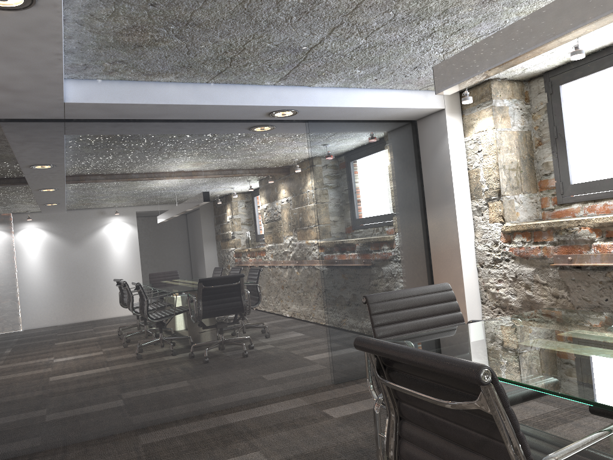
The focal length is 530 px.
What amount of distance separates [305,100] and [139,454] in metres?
2.42

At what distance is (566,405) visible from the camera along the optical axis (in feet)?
10.1

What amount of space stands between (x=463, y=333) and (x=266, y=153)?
2360 millimetres

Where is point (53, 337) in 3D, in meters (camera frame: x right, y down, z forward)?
(-1.56, 0.66, 3.26)

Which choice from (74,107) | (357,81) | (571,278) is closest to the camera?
(74,107)

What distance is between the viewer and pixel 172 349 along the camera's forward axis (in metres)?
3.55

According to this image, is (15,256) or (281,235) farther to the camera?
(281,235)

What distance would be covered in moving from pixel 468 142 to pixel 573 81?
2.70ft

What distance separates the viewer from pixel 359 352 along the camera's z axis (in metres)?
4.10

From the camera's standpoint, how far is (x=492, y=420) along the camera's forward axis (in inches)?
42.1

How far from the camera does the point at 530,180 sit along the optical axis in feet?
13.1

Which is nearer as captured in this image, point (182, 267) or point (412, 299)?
point (412, 299)

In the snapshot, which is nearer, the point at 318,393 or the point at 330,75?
the point at 330,75

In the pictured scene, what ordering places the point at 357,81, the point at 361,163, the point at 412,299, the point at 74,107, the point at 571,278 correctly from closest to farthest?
the point at 412,299 → the point at 74,107 → the point at 571,278 → the point at 357,81 → the point at 361,163

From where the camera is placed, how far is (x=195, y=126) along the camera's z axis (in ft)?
12.2

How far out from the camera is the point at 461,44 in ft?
10.2

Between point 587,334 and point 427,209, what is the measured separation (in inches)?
108

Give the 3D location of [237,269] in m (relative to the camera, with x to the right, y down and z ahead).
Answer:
(-0.49, 0.28, 3.77)

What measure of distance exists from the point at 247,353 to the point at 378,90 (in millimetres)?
2111

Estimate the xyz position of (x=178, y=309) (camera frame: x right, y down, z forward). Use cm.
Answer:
(-86, 54, 359)

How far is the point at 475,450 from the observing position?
1157 millimetres

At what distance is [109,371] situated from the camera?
3.38m

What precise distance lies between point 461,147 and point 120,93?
2.53 meters
